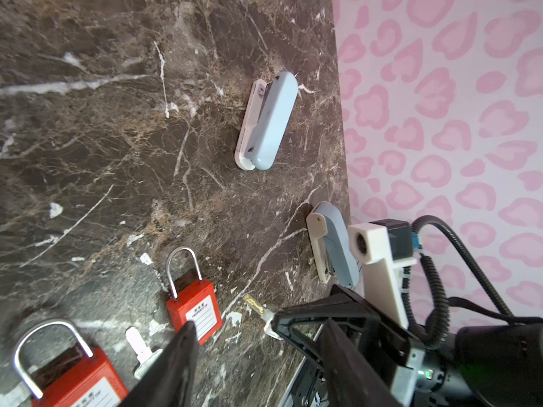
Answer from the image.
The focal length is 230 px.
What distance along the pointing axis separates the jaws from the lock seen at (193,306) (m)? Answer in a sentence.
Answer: The approach depth from the fingertips to the lock seen at (193,306) is about 0.080 meters.
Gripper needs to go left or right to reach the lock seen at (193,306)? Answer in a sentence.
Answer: Horizontally, the lock seen at (193,306) is offset from the gripper to the left.
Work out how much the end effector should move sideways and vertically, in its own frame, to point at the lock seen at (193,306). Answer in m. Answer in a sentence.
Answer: The alignment correction needed for the lock seen at (193,306) in the end effector's frame is 0.055 meters to the left and 0.077 meters down.
